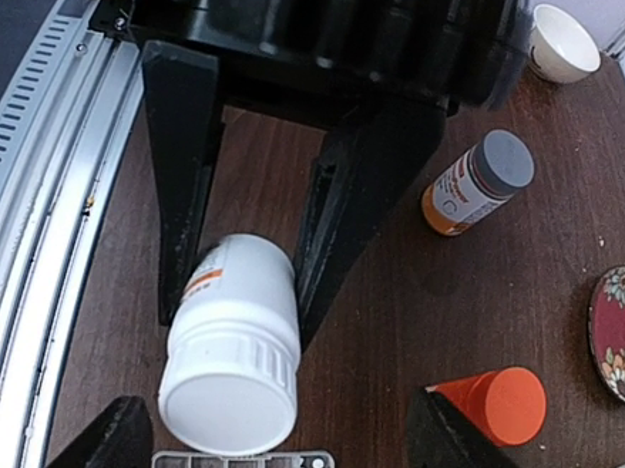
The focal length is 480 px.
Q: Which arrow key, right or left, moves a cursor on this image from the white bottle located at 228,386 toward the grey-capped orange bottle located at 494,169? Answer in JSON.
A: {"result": "right"}
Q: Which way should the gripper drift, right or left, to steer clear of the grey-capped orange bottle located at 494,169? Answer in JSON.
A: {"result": "left"}
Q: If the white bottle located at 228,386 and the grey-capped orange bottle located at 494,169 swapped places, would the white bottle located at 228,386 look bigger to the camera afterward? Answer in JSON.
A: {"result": "no"}
